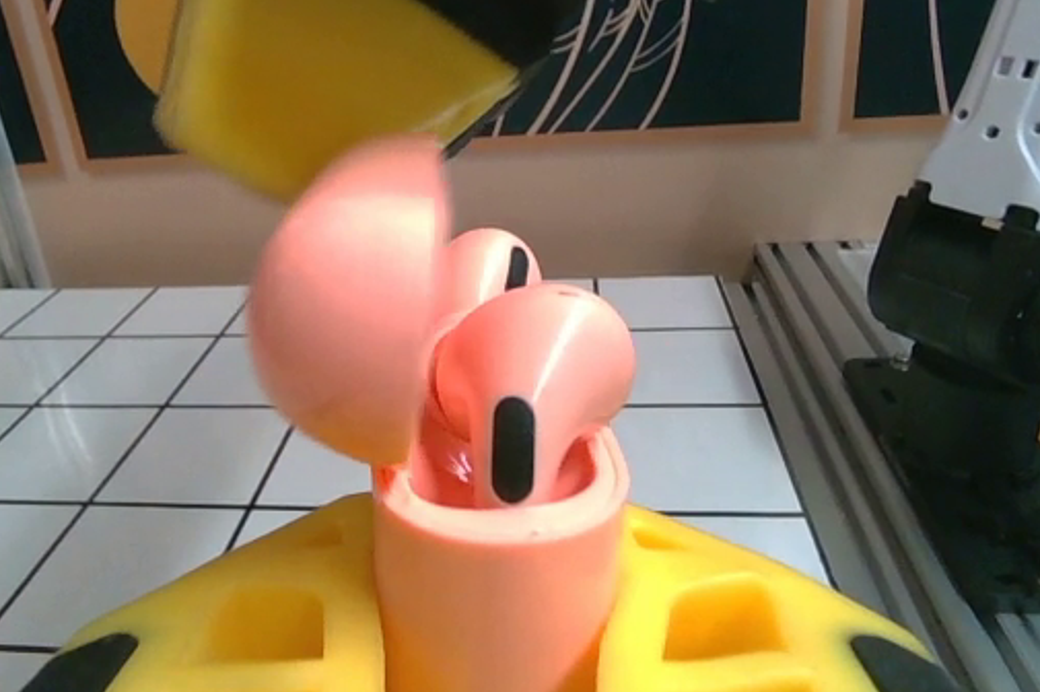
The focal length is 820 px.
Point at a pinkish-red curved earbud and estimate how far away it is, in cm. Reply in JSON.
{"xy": [534, 371], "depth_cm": 6.3}
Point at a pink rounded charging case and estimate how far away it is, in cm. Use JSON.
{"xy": [497, 596], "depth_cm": 6.0}
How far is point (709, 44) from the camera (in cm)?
67.4
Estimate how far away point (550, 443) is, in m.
0.06
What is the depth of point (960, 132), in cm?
37.2
